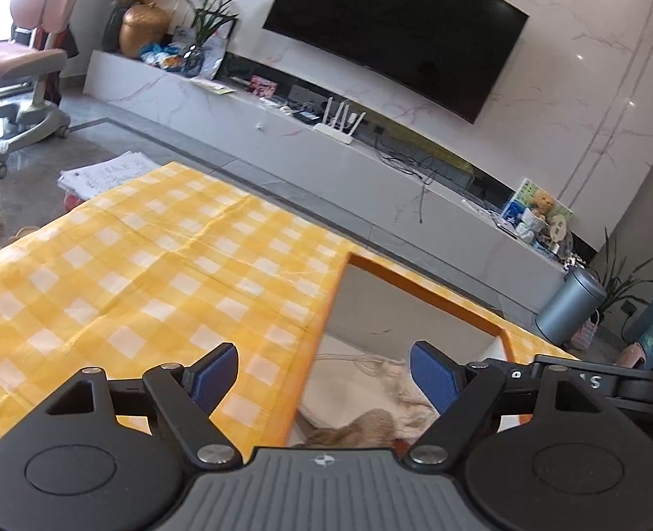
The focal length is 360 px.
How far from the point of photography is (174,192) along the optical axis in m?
0.515

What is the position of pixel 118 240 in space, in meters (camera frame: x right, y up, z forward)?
(-0.249, 0.029, 0.383)

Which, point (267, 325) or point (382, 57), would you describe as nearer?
point (267, 325)

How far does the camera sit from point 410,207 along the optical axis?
5.348ft

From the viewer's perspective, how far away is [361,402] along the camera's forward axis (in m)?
0.353

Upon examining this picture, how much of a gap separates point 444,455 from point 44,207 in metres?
1.230

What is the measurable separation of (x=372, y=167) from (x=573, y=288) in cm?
114.9

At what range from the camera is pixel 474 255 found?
166.4 centimetres

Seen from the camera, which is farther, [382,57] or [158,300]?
[382,57]

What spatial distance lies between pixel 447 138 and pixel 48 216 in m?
1.729

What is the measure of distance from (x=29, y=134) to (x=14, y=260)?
1141 millimetres

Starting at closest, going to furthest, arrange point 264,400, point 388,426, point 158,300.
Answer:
1. point 388,426
2. point 264,400
3. point 158,300

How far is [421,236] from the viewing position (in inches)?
66.19

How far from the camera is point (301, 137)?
1.580m

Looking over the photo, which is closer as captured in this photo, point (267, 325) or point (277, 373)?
point (277, 373)

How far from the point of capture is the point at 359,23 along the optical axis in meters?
1.396

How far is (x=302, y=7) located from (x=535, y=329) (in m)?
1.943

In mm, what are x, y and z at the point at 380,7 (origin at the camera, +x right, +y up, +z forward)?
(250, 1177, 1338)

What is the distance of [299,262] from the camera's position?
50.3cm

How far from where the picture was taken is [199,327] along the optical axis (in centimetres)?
34.4

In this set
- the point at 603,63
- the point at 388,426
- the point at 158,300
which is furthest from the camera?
the point at 603,63

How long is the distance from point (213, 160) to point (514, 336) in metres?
1.446

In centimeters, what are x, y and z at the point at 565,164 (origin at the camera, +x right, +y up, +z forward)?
(127.0, 53.2, 156.3)
